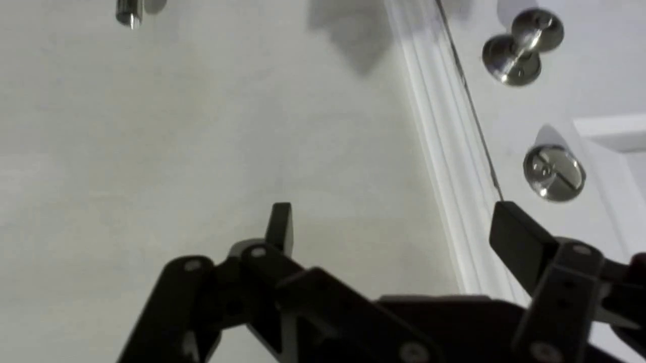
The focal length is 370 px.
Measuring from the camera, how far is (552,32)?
0.398 m

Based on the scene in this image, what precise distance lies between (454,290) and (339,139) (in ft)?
0.592

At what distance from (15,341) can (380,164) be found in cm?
34.2

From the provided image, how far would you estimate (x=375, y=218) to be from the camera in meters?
0.354

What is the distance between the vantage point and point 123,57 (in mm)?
370

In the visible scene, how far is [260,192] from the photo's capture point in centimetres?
35.2

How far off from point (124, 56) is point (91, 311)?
24.2 cm

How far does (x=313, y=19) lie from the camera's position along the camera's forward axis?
408 mm

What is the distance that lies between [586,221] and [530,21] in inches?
9.07

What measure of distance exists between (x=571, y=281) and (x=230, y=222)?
28.8 centimetres

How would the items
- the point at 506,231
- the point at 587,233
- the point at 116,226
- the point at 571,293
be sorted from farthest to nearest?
1. the point at 587,233
2. the point at 116,226
3. the point at 506,231
4. the point at 571,293

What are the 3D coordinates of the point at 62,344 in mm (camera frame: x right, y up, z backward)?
(-207, -127, -292)

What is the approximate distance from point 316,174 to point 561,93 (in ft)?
1.058

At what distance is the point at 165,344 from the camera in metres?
0.080

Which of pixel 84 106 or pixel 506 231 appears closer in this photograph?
pixel 506 231

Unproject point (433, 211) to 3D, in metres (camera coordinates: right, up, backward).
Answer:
(0.107, -0.028, -0.364)

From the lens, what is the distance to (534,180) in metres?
0.421

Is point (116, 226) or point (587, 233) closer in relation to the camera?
point (116, 226)

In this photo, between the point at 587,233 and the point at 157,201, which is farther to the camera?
the point at 587,233

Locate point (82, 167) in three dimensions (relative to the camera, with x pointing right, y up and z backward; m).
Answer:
(-0.224, 0.015, -0.342)

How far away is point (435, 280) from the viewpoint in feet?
1.095

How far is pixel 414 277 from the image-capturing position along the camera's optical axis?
13.12 inches

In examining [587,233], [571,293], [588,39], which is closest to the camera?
[571,293]
